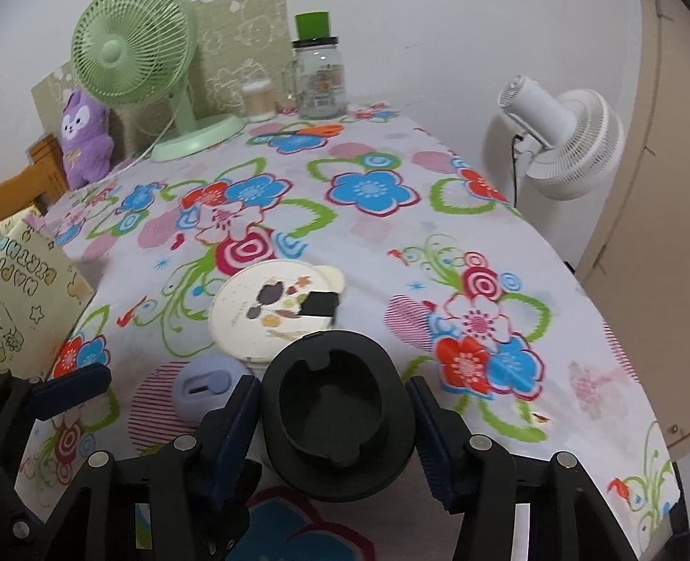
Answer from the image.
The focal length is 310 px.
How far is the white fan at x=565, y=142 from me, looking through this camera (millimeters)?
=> ~454mm.
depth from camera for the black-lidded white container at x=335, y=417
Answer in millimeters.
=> ~95mm.
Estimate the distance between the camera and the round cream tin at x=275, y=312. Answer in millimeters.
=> ~162mm.
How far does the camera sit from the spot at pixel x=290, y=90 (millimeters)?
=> ~521mm.
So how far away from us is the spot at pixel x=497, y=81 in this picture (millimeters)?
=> ~548mm.
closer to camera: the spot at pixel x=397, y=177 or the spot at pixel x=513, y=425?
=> The spot at pixel x=513, y=425.
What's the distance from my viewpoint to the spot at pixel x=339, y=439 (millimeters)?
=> ~88mm.
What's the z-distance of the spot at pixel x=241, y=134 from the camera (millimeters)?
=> ~436mm.
